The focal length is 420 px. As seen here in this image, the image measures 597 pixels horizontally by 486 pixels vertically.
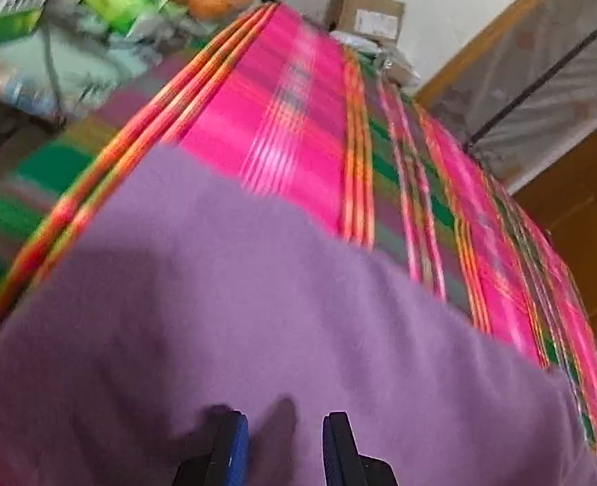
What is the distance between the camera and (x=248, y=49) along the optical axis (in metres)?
0.37

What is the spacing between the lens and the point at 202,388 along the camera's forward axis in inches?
4.96

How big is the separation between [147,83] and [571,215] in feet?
5.93

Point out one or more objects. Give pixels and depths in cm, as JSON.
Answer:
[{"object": "plaid bedcover", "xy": [292, 102], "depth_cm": 35.0}, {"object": "purple garment", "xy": [265, 335], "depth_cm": 15.2}]

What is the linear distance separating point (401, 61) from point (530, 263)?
903mm

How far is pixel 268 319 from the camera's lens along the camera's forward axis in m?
0.16

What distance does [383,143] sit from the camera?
421 millimetres

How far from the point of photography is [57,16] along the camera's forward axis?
45.3 centimetres

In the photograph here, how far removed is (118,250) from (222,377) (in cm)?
5.5

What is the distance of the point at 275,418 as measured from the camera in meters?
0.13

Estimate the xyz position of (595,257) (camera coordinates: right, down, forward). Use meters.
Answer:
(1.124, 0.005, 1.321)

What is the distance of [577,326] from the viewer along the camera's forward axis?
22.27 inches

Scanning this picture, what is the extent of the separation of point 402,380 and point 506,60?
184.2cm

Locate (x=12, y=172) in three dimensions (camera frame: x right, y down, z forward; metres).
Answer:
(-0.127, -0.037, 0.159)

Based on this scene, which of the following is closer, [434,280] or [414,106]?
[434,280]

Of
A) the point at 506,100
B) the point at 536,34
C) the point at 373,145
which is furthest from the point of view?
the point at 506,100

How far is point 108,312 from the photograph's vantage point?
4.73 inches

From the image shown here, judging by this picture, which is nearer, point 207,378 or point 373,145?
point 207,378
